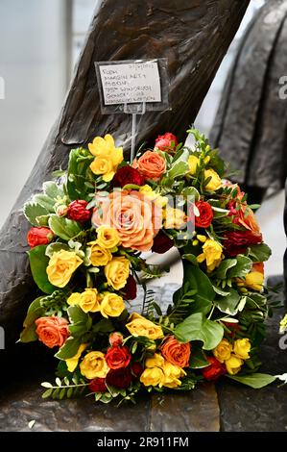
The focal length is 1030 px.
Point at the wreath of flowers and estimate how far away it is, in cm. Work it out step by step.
Location: (114, 265)
Opposite edges: (108, 135), (162, 390)
Span in pixels = sqrt((162 - 108)**2 + (390 - 135)**2) = 261 px
Physical span ~ 37.2 cm
Depth = focal length * physical span / span in pixels = 1030 * 37.2 / 261 = 146.8 cm
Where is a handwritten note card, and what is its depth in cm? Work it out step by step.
Location: (131, 83)
Opposite edges: (102, 83), (159, 83)
Span in pixels = 159 - 102 = 57 px
Physical span ~ 8.5 cm
Depth = focal length * physical span / span in pixels = 1030 * 8.5 / 57 = 153.6 cm
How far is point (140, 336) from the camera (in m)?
1.45
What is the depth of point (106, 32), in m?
1.56
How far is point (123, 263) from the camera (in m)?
1.44
